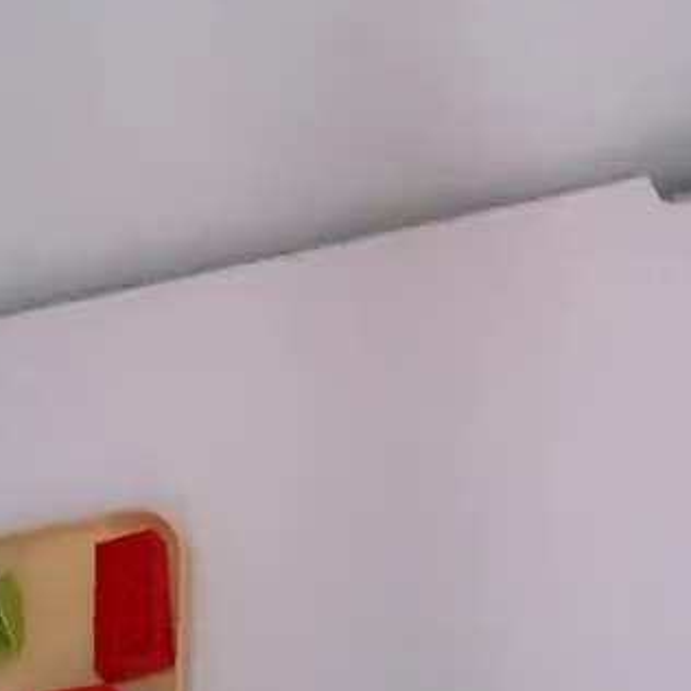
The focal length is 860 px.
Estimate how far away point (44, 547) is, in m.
0.459
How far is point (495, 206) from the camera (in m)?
0.615
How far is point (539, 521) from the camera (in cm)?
42.7
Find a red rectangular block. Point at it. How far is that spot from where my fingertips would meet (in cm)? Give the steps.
Where the fingertips would meet: at (372, 550), depth ≈ 9.5 cm
Red rectangular block: at (134, 604), depth ≈ 40.6 cm
Forward = object depth − fingertip depth = 40.6 − 9.5 = 31.1 cm
Right of the fingertips ≈ -11.2 cm
Down from the fingertips ≈ 14.0 cm
Distance = √(forward² + right² + down²) = √(31.1² + (-11.2)² + 14.0²) = 35.9 cm
